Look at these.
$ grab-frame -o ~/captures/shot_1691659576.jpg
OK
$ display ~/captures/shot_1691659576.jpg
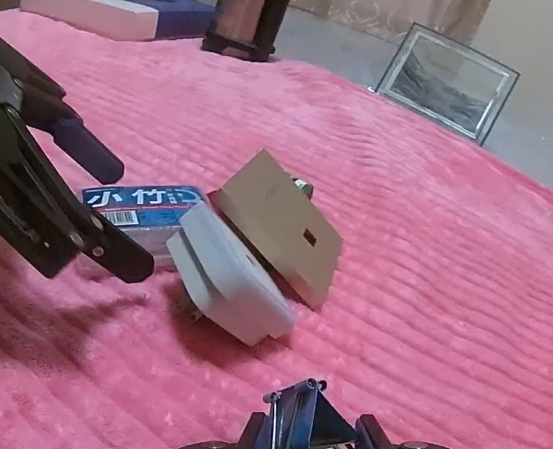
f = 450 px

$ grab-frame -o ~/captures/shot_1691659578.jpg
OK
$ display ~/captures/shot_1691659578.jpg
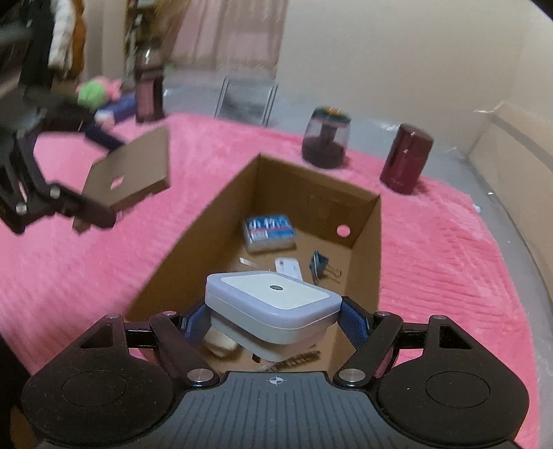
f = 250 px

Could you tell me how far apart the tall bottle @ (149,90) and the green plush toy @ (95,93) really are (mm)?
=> The real-world distance between the tall bottle @ (149,90) and the green plush toy @ (95,93) is approximately 263mm.
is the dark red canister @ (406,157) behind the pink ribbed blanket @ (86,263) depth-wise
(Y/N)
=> Y
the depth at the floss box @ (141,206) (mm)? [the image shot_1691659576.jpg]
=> The estimated depth of the floss box @ (141,206) from the camera is 256mm.
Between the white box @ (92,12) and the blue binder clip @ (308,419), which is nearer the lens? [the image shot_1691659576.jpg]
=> Between the white box @ (92,12) and the blue binder clip @ (308,419), the nearer to the camera turns out to be the blue binder clip.
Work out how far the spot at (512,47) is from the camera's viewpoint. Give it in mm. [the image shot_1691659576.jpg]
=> From the lens, the spot at (512,47) is about 1134mm away.
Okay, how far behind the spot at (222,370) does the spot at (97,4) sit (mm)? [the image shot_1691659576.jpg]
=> The spot at (97,4) is more remote from the camera than the spot at (222,370) by 486mm.
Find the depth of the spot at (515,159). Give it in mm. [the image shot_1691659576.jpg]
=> The spot at (515,159) lies at roughly 784mm from the camera.
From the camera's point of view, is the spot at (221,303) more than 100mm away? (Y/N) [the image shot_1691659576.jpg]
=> Y
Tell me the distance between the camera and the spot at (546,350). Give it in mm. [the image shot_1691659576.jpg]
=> The scene depth at the spot at (546,350) is 283mm.
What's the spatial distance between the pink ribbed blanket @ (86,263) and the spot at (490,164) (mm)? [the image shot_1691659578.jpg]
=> The estimated distance from the spot at (490,164) to the pink ribbed blanket @ (86,263) is 1586mm.
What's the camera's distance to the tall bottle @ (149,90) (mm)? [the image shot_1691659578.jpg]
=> From the lens, the tall bottle @ (149,90) is about 727mm away.
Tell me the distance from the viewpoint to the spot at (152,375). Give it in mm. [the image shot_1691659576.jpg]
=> The spot at (152,375) sits 193mm from the camera.
